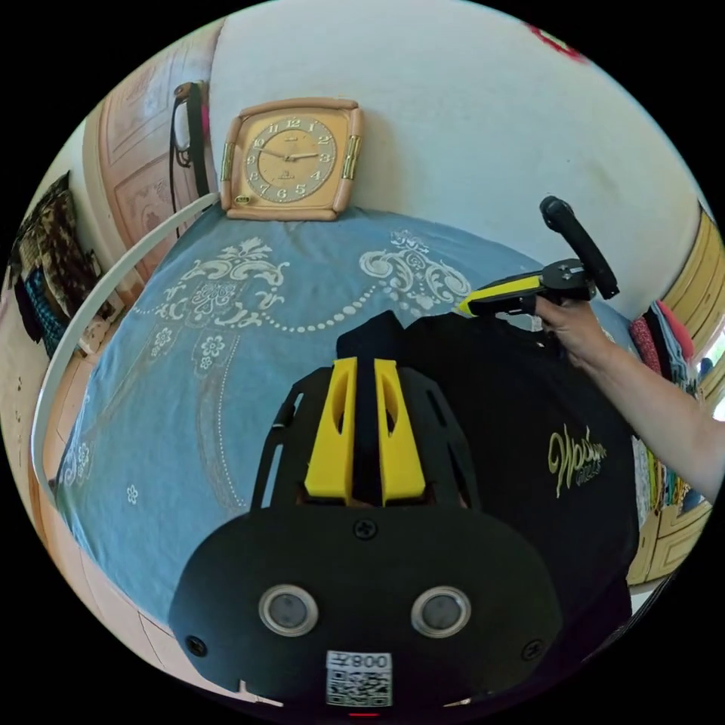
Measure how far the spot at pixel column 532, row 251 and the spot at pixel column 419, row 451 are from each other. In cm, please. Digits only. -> 98.0
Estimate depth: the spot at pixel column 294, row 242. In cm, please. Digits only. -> 42.7
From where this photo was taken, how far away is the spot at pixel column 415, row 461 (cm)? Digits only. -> 6.9
